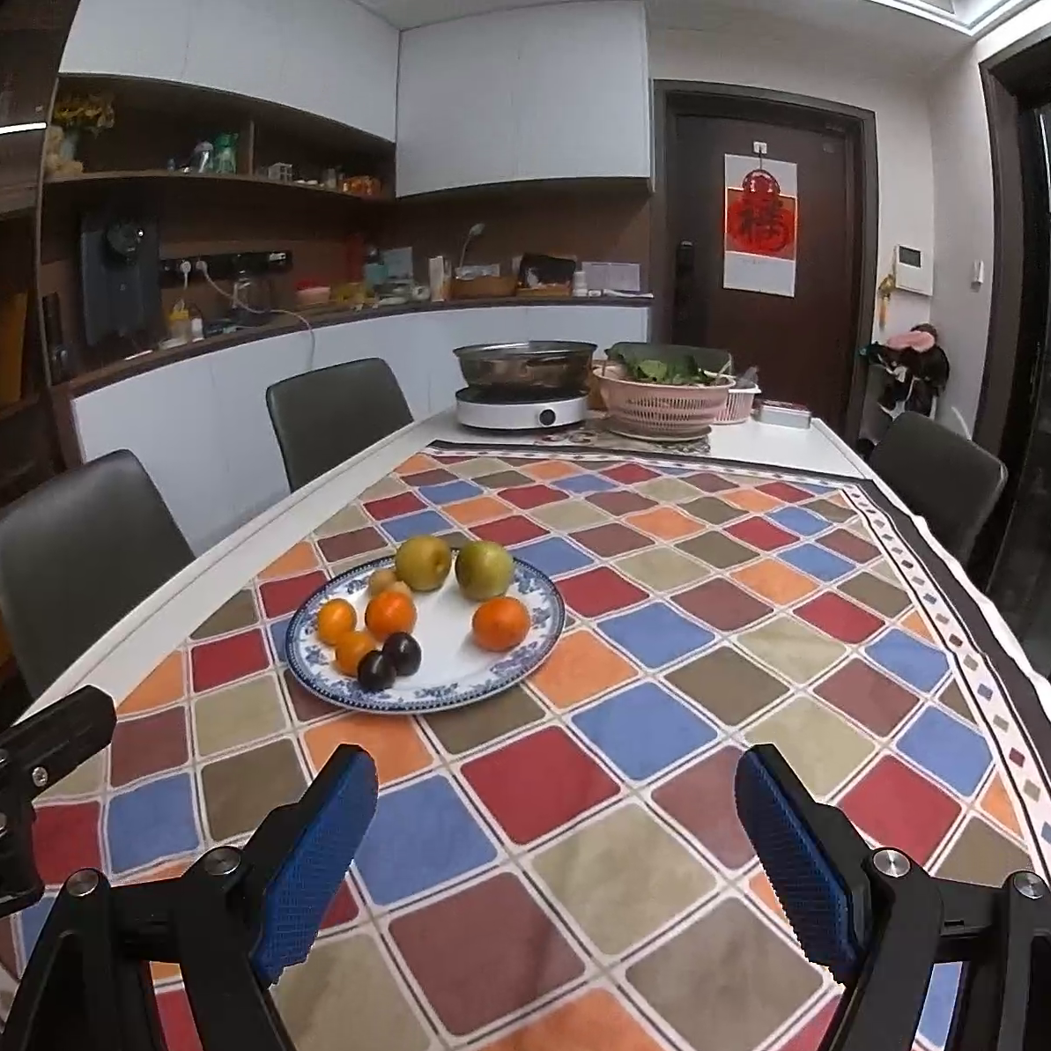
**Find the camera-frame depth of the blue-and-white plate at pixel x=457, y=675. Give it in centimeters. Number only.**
36.8

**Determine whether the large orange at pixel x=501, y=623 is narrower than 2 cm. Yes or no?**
no

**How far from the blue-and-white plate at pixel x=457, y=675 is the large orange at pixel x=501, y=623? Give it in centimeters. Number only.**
4.7

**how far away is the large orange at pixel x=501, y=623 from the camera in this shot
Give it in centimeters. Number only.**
37.7

